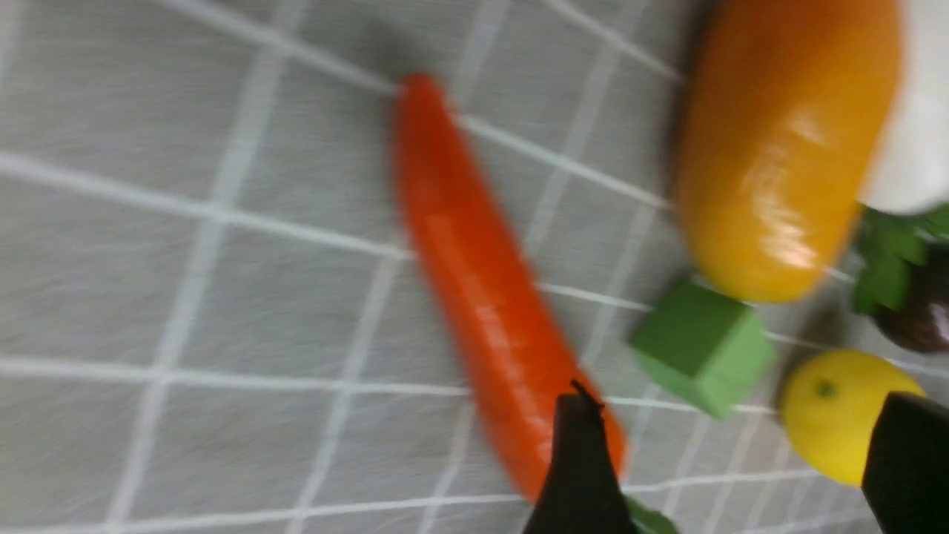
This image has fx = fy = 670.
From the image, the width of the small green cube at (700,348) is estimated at 45 millimetres.
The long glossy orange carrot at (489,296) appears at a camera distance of 173 millimetres.
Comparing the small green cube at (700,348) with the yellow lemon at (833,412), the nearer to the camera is the small green cube.
